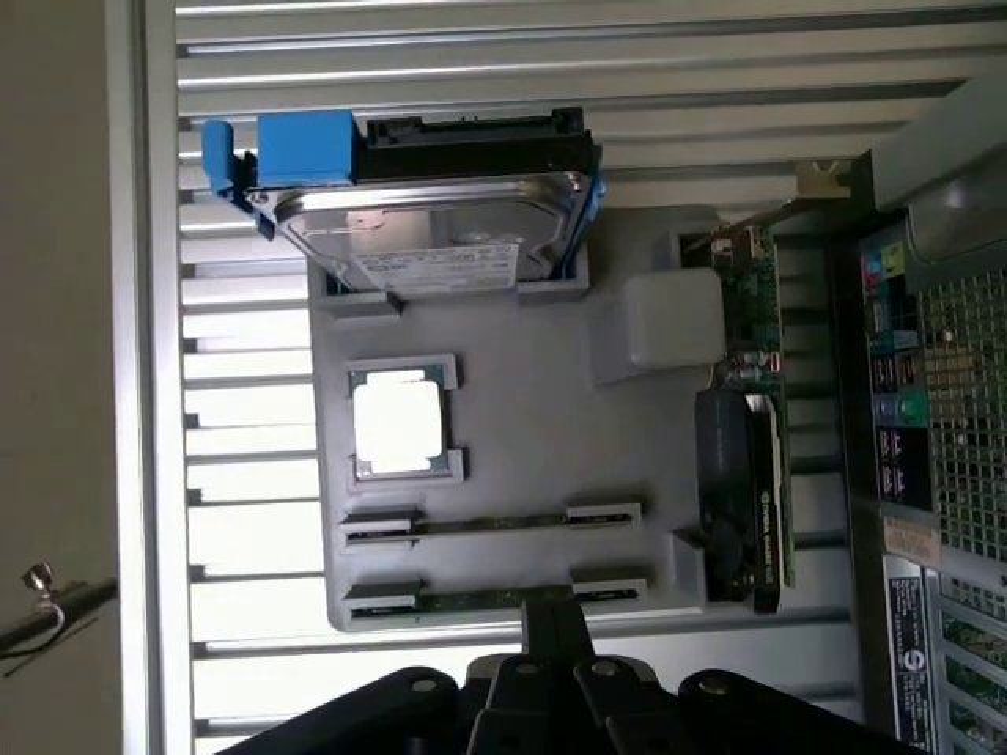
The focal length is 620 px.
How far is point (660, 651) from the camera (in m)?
0.321
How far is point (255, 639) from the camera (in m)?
0.322
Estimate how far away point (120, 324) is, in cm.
32.5
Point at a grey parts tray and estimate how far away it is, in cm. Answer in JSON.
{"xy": [560, 491], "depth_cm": 31.8}
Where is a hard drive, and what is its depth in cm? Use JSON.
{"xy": [406, 205], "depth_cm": 18.2}
